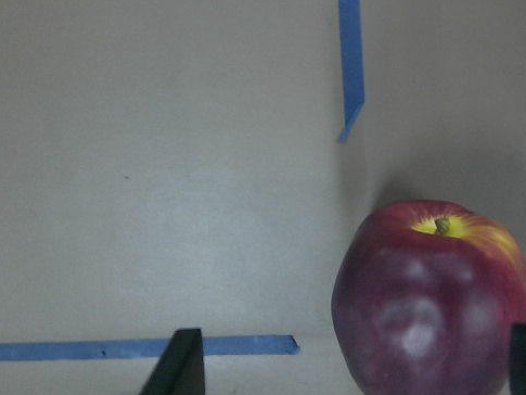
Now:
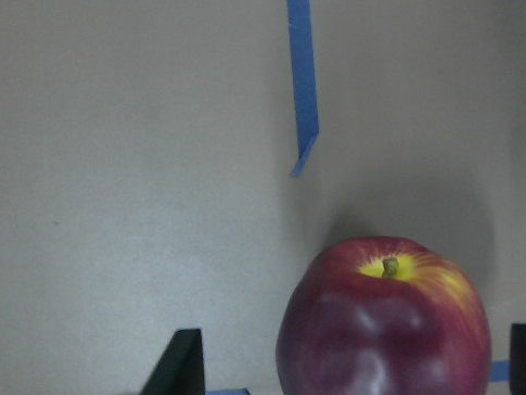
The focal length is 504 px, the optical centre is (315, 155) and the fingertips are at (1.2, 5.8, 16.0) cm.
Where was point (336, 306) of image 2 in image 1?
[394, 259]
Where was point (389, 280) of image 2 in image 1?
[443, 237]
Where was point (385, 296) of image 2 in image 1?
[440, 251]
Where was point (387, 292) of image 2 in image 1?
[442, 247]
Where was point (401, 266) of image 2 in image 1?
[453, 225]
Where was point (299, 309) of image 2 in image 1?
[357, 262]
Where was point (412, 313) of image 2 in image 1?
[466, 266]
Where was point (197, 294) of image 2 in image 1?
[250, 247]
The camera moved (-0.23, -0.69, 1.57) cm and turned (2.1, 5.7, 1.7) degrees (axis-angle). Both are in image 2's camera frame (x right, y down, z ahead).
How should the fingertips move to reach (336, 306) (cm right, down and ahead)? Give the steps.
Same point in image 1: (394, 259)
Lens distortion: small
Without the rotation = (394, 259) rotated by (-2.1, -5.7, -1.7) degrees = (347, 276)
Shift in y = 276 - 306 = -30 px
Pixels from centre = 276 - 155 = 121 px
Depth = (focal length * move down - pixels from centre * move ahead) / shift = (504 * (-0.69) - 121 * 1.57) / (-30) = (-347.76 - 189.97) / (-30) = -537.73 / (-30) = 17.9 cm
Right of the camera = (x - centre x) * depth / focal length = (336 - 315) * 17.9 / 504 = 0.7 cm
Down from the camera = (y - centre y) * depth / focal length = (306 - 155) * 17.9 / 504 = 5.4 cm
Offset = (right, down, depth) - fingertips = (0.7, 5.4, 17.9) - (1.2, 5.8, 16.0) = (-0.5, -0.4, 1.9) cm
Is that point where the fingertips would close? no
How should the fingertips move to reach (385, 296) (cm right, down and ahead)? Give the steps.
Same point in image 1: (440, 251)
Lens distortion: small
Without the rotation = (440, 251) rotated by (-2.1, -5.7, -1.7) degrees = (392, 265)
Shift in y = 265 - 296 = -31 px
Pixels from centre = 265 - 155 = 110 px
Depth = (focal length * move down - pixels from centre * move ahead) / shift = (504 * (-0.69) - 110 * 1.57) / (-31) = (-347.76 - 172.7) / (-31) = -520.46 / (-31) = 16.8 cm
Right of the camera = (x - centre x) * depth / focal length = (385 - 315) * 16.8 / 504 = 2.3 cm
Down from the camera = (y - centre y) * depth / focal length = (296 - 155) * 16.8 / 504 = 4.7 cm
Offset = (right, down, depth) - fingertips = (2.3, 4.7, 16.8) - (1.2, 5.8, 16.0) = (1.1, -1.1, 0.8) cm
Is that point where the fingertips would close? maybe
